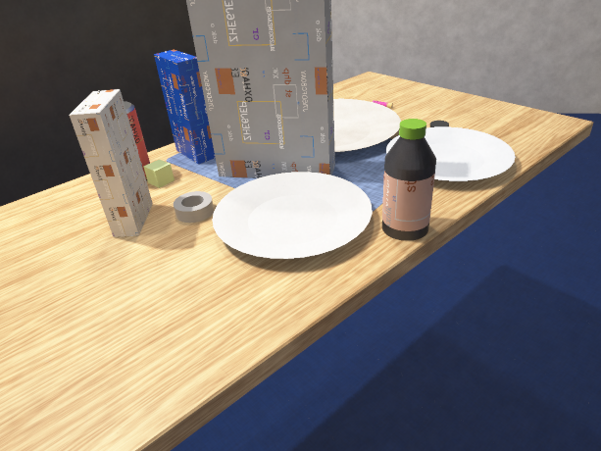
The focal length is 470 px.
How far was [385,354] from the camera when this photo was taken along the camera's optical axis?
1513mm

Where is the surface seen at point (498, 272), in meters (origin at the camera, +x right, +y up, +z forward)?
(0.767, -0.180, 1.807)

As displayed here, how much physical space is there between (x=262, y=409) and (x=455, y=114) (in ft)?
3.22

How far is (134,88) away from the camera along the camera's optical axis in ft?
3.68

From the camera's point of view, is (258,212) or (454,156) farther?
(454,156)

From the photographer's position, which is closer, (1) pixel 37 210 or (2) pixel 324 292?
(2) pixel 324 292

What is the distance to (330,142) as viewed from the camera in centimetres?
70.9

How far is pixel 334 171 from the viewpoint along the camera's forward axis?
755 millimetres

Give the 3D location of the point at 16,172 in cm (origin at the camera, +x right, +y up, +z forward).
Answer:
(-62.3, 11.7, 101.6)

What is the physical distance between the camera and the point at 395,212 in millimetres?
572

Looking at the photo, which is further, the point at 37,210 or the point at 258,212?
the point at 37,210

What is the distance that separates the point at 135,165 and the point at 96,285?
0.18 metres

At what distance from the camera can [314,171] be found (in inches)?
28.41

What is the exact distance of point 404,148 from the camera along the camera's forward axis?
0.54 m

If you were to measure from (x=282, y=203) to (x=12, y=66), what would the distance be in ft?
2.23

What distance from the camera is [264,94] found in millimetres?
668

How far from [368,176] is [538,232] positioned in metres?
1.56
